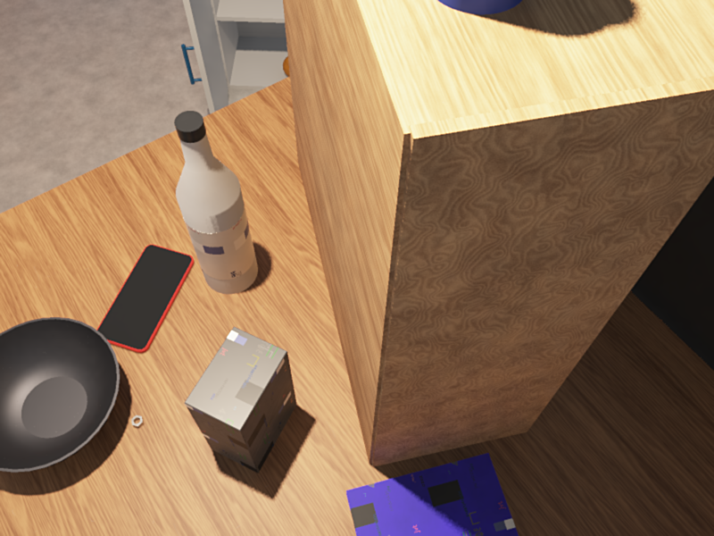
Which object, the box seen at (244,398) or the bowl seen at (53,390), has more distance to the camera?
The bowl
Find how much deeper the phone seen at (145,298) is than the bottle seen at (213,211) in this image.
5.7 inches
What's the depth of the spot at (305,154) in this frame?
35.3 inches
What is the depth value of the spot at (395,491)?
31.0 inches
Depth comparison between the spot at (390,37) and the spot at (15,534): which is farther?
The spot at (15,534)
